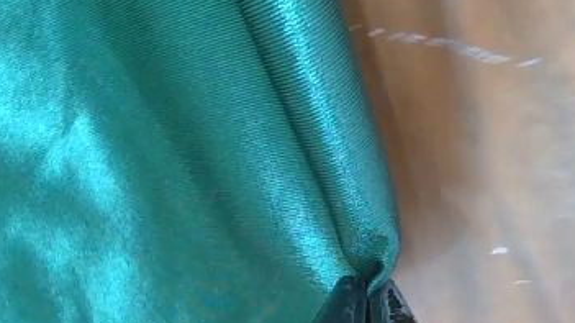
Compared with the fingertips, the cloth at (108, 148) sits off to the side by 6.8 centimeters to the left.
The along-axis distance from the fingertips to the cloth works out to 3.8 centimeters.
